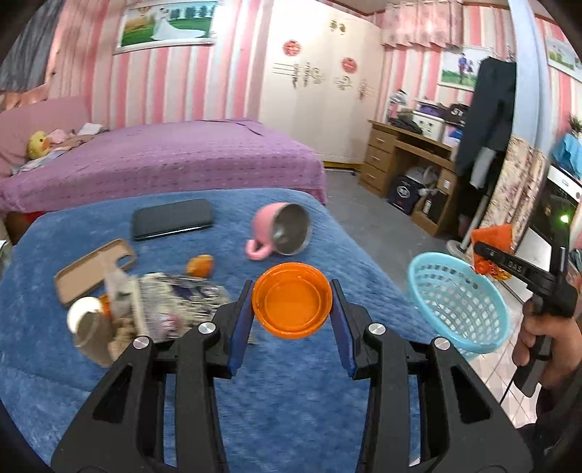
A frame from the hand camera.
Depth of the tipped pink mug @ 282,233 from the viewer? 14.3 inches
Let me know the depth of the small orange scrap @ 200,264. 10.8 inches
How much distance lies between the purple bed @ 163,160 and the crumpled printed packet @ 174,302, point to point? 34.4 inches
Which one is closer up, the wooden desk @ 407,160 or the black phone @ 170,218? the black phone
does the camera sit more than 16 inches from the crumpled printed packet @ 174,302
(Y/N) N
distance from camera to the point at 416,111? 70.7 inches
